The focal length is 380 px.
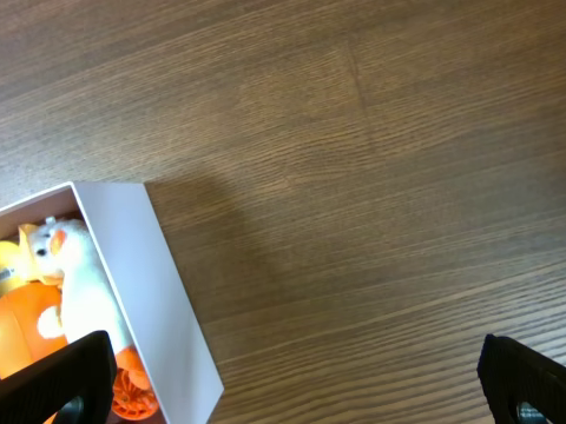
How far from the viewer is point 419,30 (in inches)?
11.69

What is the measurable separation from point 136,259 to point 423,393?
0.253m

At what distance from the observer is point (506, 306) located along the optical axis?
11.77 inches

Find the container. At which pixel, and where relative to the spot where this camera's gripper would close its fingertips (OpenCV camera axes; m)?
(163,293), offset (-0.096, 0.027, 0.200)

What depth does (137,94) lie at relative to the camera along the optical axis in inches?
12.92

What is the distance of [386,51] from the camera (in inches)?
11.84

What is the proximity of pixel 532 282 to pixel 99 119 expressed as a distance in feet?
1.258

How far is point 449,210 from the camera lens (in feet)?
0.986

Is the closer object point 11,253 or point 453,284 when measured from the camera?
point 453,284

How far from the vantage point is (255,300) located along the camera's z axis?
324mm

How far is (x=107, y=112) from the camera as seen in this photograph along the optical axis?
33.2 centimetres

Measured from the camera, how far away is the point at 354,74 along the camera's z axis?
30.5cm

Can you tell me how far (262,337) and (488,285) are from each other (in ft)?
0.629

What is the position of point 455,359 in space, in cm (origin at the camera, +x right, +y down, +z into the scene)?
(14.3, 12.2, 30.6)

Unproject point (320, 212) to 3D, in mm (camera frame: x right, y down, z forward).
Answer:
(31, 0, 314)

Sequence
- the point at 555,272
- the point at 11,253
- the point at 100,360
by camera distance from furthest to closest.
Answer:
the point at 11,253
the point at 555,272
the point at 100,360

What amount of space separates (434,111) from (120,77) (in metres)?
0.262

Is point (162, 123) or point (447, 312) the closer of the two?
point (447, 312)
